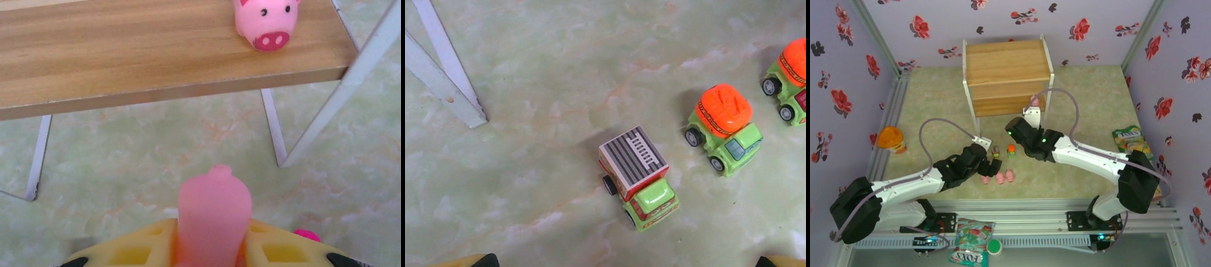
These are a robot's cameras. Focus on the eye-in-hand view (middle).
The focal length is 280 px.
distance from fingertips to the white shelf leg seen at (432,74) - 126 mm
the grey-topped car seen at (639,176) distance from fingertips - 52 mm
